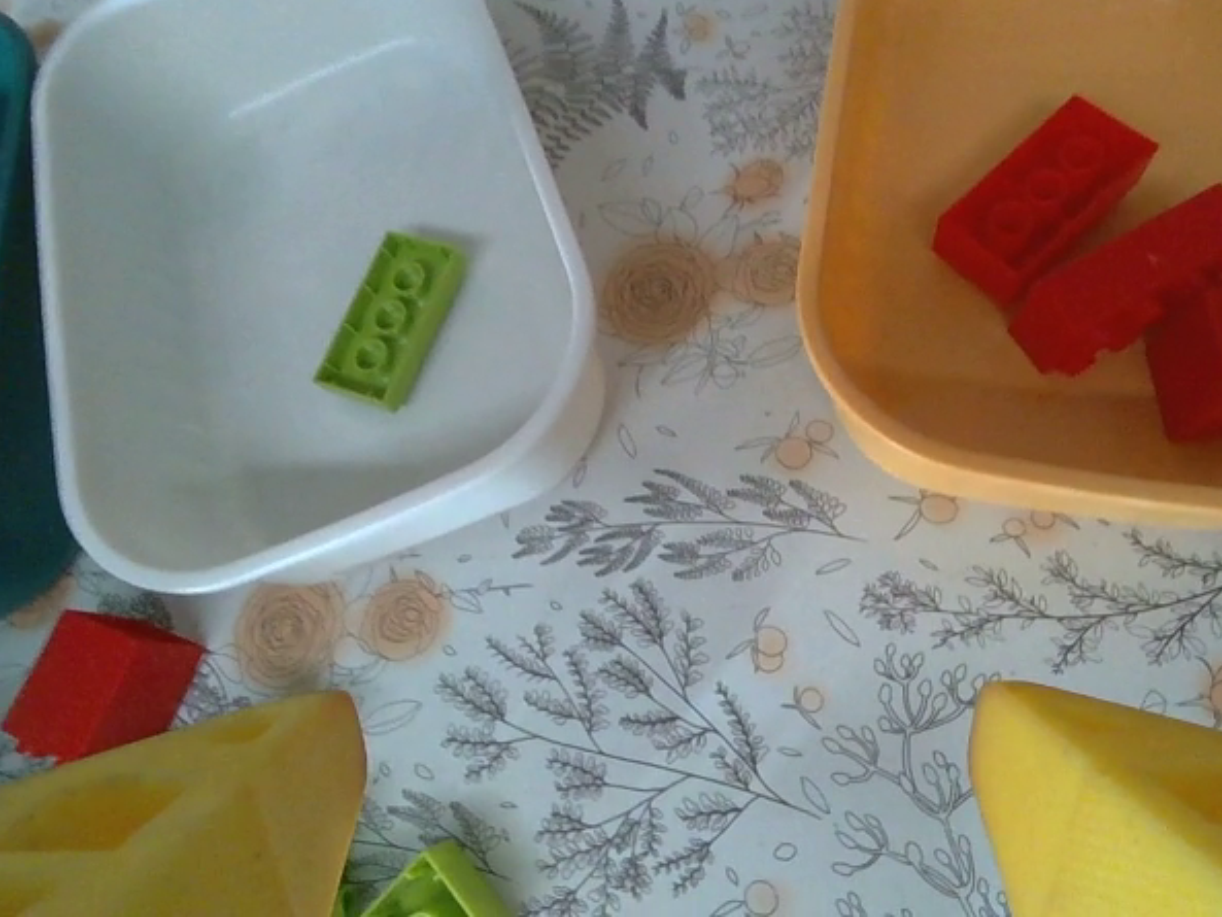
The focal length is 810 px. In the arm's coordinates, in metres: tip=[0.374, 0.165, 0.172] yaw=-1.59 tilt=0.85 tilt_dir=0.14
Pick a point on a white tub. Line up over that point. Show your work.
White tub: at (116, 526)
Spot straight below the gripper: (761, 742)
Gap right in the picture ~ -0.175 m
Gap up in the picture ~ 0.060 m
Picture right, in the arm's axes = (cos(yaw), sin(yaw)) = (cos(-1.59), sin(-1.59)) = (-0.019, -1.000)
Picture up, in the arm's axes = (-sin(yaw), cos(yaw)) = (1.000, -0.019)
Move = gap right * picture right + gap up * picture up = -0.175 * (-0.019, -1.000) + 0.060 * (1.000, -0.019) = (0.063, 0.174) m
Goal = tip + move = (0.374, 0.165) + (0.063, 0.174) = (0.437, 0.339) m
Length of the move = sqrt(0.063**2 + 0.174**2) = 0.185 m
Already lined up (within 0.02 m)? 0.185 >= 0.02, so no
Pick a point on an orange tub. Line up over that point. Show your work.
Orange tub: at (899, 382)
Spot straight below the gripper: (761, 742)
Gap right in the picture ~ 0.052 m
Gap up in the picture ~ 0.107 m
Picture right, in the arm's axes = (cos(yaw), sin(yaw)) = (cos(-1.59), sin(-1.59)) = (-0.019, -1.000)
Picture up, in the arm's axes = (-sin(yaw), cos(yaw)) = (1.000, -0.019)
Move = gap right * picture right + gap up * picture up = 0.052 * (-0.019, -1.000) + 0.107 * (1.000, -0.019) = (0.106, -0.054) m
Goal = tip + move = (0.374, 0.165) + (0.106, -0.054) = (0.480, 0.111) m
Length of the move = sqrt(0.106**2 + (-0.054)**2) = 0.119 m
Already lined up (within 0.02 m)? 0.119 >= 0.02, so no
